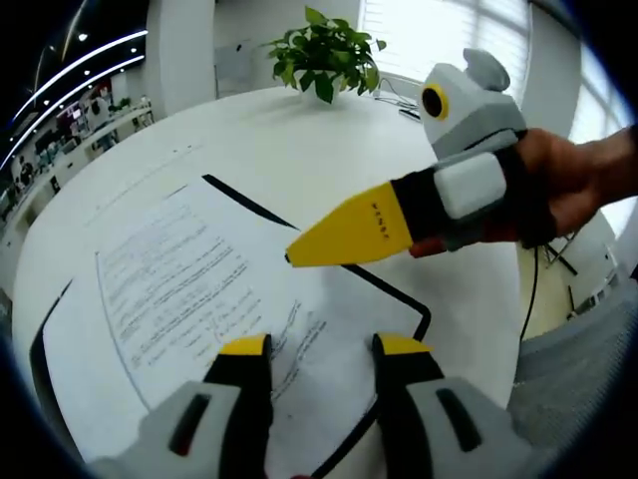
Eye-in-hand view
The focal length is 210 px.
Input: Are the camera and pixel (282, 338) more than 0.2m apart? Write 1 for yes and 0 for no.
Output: 0
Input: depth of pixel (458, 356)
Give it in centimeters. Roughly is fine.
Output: 12cm.
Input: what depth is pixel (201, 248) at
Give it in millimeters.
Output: 165mm.
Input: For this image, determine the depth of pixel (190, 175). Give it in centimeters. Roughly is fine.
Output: 27cm.
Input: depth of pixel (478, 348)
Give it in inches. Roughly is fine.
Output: 5in.
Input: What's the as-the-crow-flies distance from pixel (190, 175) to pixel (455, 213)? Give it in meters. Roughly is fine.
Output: 0.33m.
